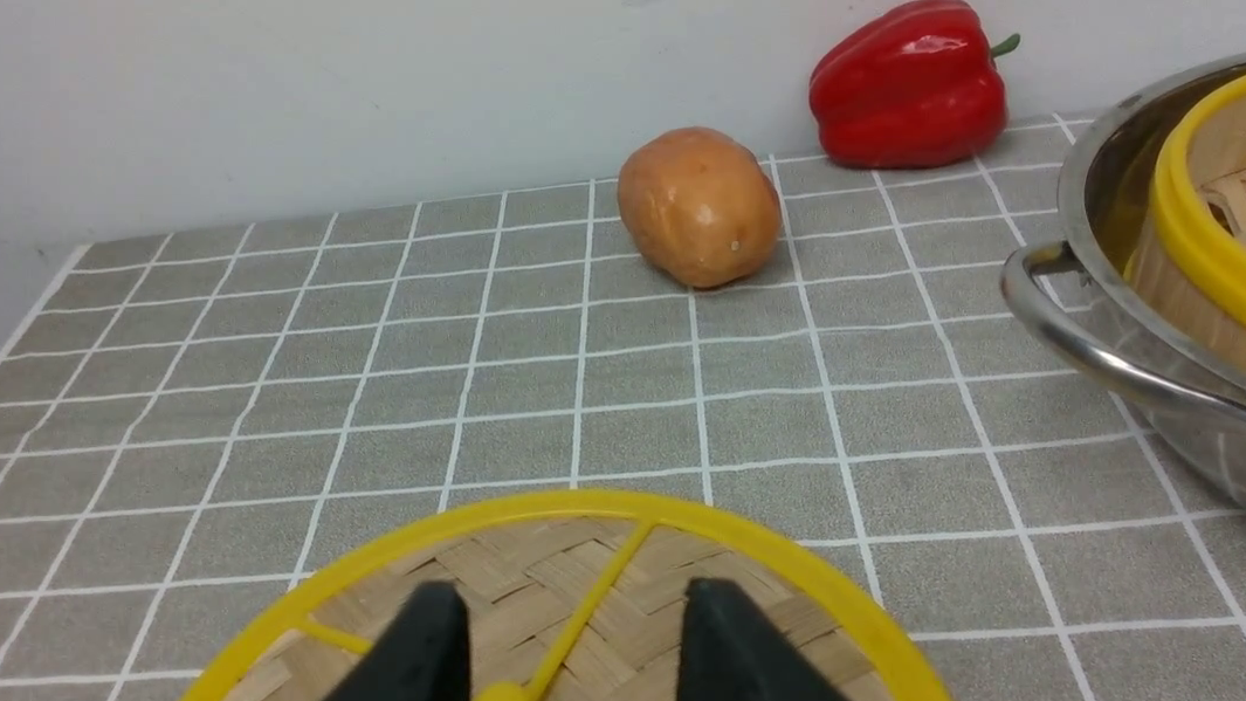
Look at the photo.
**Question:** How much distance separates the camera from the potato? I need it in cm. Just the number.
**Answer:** 42

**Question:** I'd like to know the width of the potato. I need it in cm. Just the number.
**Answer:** 6

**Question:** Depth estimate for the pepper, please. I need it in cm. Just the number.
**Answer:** 48

